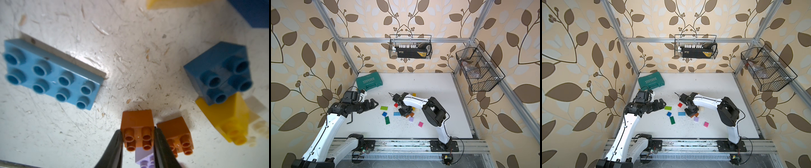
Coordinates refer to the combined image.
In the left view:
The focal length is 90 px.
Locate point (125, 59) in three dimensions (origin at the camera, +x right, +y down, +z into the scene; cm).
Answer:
(-1.0, -1.8, 7.9)

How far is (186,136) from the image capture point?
9.4cm

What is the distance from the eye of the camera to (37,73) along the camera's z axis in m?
0.067

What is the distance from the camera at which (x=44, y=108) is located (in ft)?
0.322

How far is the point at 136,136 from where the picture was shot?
0.299ft

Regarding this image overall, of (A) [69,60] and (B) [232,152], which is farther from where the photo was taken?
(B) [232,152]

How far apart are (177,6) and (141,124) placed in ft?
0.297

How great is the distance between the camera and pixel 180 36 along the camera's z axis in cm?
7.3

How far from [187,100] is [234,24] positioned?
2.77 inches

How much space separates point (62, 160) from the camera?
14.4 cm

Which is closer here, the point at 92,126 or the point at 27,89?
the point at 27,89

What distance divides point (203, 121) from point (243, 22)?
0.341 ft

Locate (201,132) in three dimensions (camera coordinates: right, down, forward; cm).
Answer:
(9.1, 6.6, 13.3)

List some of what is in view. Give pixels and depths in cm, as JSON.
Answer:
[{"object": "brown brick", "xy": [136, 120], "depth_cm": 9.2}]

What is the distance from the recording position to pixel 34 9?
6.1 cm

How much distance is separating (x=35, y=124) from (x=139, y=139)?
11.9cm

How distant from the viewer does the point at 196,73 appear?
6.8 centimetres

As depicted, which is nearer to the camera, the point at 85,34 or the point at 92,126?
the point at 85,34
